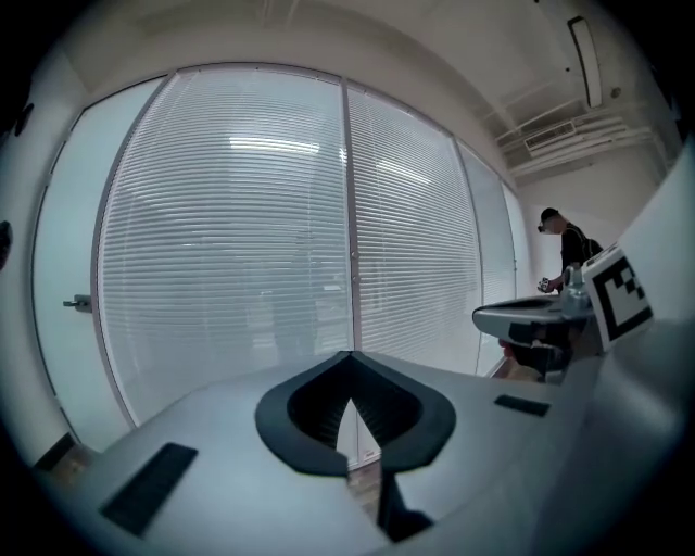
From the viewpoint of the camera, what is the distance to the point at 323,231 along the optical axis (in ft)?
1.96

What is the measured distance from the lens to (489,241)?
114.3cm

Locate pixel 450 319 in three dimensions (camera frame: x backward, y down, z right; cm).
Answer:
(-89.3, 26.7, 62.2)

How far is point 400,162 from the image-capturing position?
0.77 metres

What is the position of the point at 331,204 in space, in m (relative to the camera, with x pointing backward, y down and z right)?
(-0.610, -0.281, -0.065)

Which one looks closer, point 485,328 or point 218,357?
point 485,328

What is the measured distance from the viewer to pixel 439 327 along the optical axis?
85.1cm

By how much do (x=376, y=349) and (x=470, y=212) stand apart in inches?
47.61

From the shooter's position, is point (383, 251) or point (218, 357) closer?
point (218, 357)

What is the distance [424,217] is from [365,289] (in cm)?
52.9

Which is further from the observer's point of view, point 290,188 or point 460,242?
point 460,242

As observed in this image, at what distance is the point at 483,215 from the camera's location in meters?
1.12

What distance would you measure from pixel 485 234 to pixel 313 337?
1.51 metres

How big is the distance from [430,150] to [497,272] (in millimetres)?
1213

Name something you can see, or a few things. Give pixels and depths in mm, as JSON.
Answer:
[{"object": "blinds", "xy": [228, 251], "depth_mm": 463}]

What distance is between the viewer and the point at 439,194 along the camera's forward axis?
0.89m

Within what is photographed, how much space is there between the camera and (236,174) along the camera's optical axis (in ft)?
1.51

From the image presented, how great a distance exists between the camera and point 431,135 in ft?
3.04
